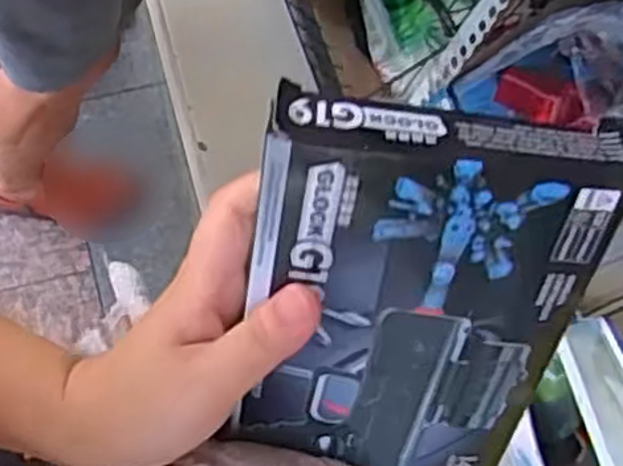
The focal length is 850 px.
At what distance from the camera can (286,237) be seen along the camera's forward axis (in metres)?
0.278

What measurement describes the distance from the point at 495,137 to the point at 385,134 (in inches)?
1.28

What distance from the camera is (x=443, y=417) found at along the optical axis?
0.329 metres

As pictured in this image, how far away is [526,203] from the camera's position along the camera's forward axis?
0.265 meters

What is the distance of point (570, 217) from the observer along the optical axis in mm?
269

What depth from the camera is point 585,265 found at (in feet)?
0.922

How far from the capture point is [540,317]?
0.295m

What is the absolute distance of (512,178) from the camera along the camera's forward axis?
0.263 m

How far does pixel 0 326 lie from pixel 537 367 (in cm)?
20.7

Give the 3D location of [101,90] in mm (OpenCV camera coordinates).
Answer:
(-373, -253, 1469)

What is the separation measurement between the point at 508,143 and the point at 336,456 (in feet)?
0.507

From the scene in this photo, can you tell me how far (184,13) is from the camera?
1.396 meters

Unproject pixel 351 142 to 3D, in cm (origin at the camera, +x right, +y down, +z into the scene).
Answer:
(1.1, -2.7, 25.9)

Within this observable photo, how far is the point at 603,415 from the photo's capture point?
872mm

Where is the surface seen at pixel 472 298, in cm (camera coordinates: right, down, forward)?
(5.2, 2.2, 29.0)

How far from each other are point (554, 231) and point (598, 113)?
526 millimetres
